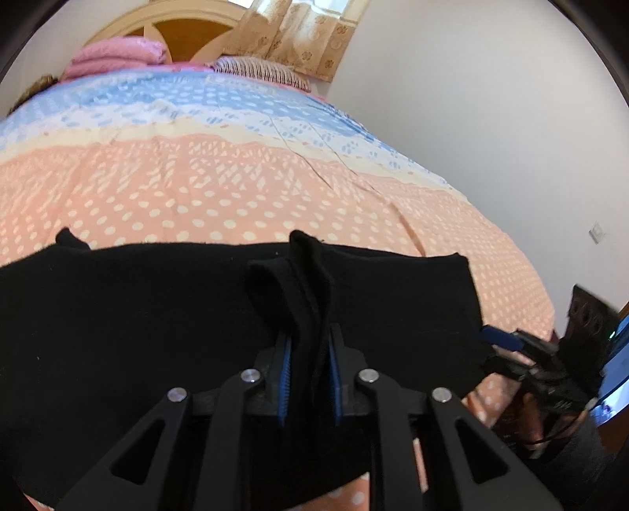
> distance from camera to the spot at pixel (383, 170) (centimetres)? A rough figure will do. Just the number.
47
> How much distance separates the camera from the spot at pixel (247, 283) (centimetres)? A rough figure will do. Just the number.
12
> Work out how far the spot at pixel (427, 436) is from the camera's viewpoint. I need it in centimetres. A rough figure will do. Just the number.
5
